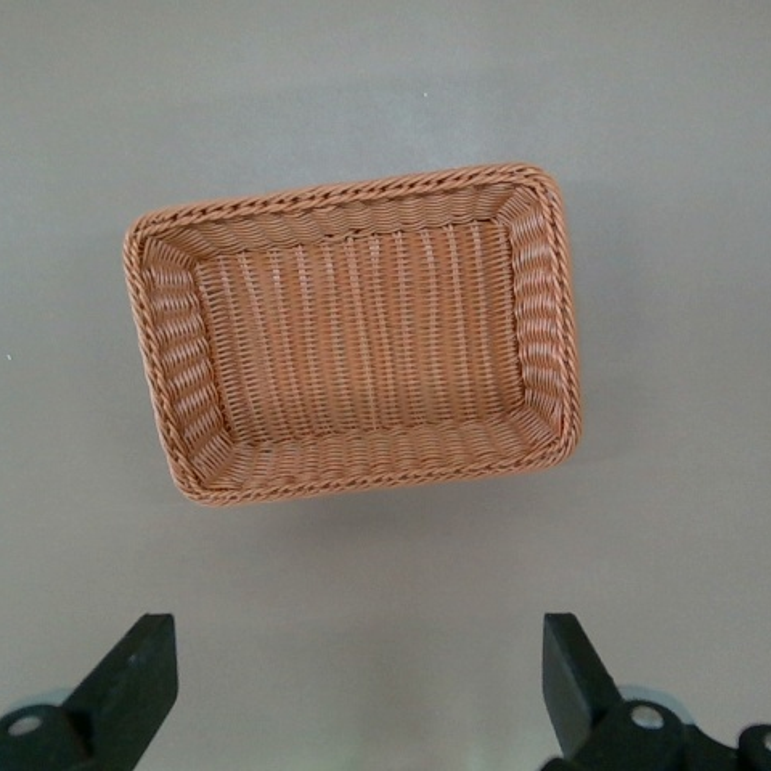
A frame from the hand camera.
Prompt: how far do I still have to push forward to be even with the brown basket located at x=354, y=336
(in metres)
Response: Looking down the gripper's axis, the fingertips are behind the brown basket located at x=354, y=336 by 0.39 m.

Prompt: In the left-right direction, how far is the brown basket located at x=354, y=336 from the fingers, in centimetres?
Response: Measured sideways from the fingers, the position of the brown basket located at x=354, y=336 is 3 cm left.

